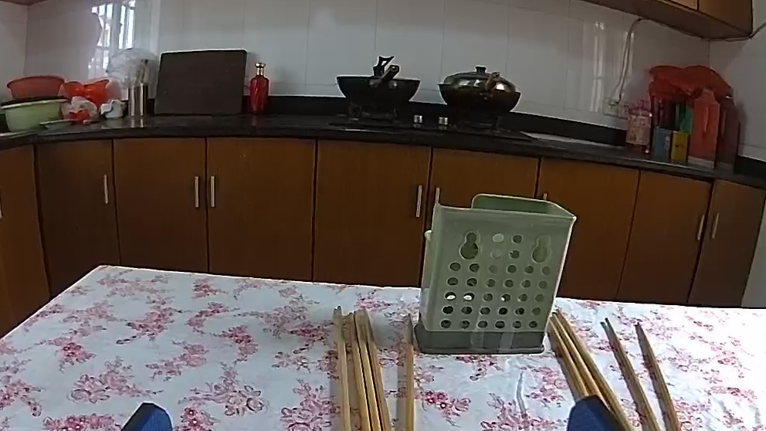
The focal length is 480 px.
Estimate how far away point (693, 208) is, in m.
1.544
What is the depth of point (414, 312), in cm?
51.7
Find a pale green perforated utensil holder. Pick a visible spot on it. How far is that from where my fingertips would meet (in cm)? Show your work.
Where the fingertips would meet: at (369, 392), depth ≈ 13.1 cm
Pale green perforated utensil holder: at (494, 275), depth ≈ 41.6 cm
Forward = object depth - fingertip depth = 41.6 - 13.1 = 28.5 cm
Right of the fingertips ≈ 11.0 cm
Down from the fingertips ≈ -2.8 cm
Distance = sqrt(forward^2 + right^2 + down^2) = sqrt(28.5^2 + 11.0^2 + (-2.8)^2) = 30.7 cm
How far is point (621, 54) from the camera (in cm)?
187.8
